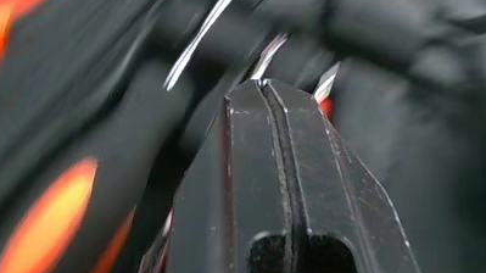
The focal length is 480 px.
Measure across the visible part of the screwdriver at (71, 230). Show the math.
Physical size ≈ 2.5 cm
Edges: (22, 197), (116, 261)
Apparent size = √((116 - 22)² + (261 - 197)²) = 114 px
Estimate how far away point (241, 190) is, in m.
0.061
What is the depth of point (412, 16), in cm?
18.4
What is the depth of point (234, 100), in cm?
8.1
